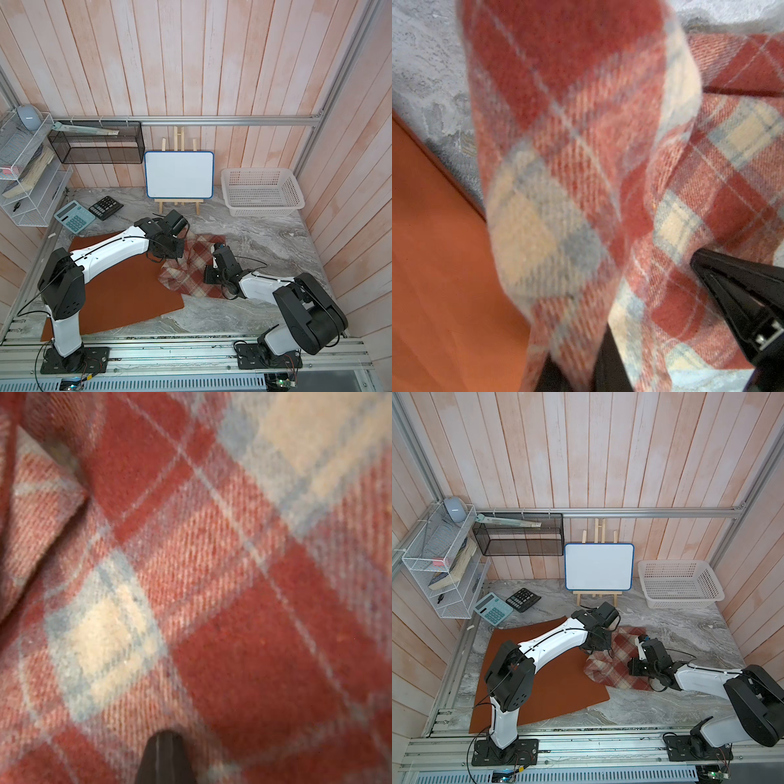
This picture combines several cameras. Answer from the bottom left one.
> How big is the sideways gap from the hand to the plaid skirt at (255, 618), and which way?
2.5 cm right
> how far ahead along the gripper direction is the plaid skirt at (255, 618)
0.7 cm
